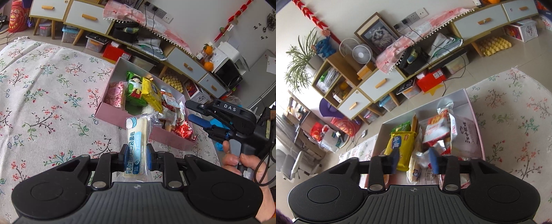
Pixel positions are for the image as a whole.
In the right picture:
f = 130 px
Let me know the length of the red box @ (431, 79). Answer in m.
It's 0.222 m long.
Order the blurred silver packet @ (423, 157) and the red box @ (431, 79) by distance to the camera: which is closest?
The blurred silver packet sits closer.
